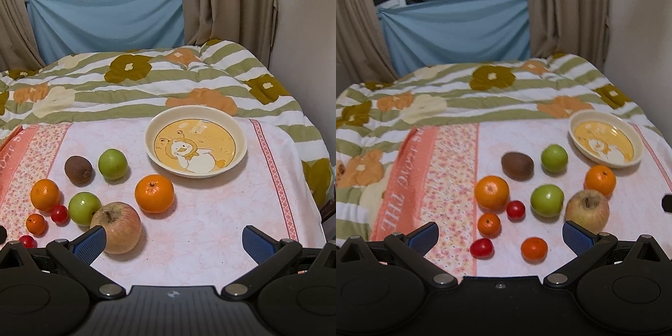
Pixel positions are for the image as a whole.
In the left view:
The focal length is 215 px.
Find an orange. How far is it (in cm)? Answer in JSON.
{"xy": [154, 193], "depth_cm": 30.9}
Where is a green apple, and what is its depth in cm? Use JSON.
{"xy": [112, 164], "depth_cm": 35.0}
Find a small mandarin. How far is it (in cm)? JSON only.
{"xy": [36, 223], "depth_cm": 29.9}
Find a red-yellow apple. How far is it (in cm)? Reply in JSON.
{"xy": [116, 226], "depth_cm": 25.7}
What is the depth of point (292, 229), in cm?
30.7
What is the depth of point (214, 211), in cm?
33.6
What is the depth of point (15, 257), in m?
0.07
